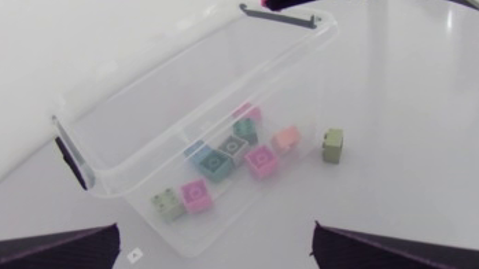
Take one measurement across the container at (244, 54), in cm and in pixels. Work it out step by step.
Actual size ~ 22.9 cm
Edge pixels: (155, 42), (279, 182)
Size in pixels = sqrt((279 - 155)**2 + (182 - 42)**2) = 187 px
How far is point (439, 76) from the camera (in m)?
0.44
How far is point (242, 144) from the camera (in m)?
0.28
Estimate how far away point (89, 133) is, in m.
0.35
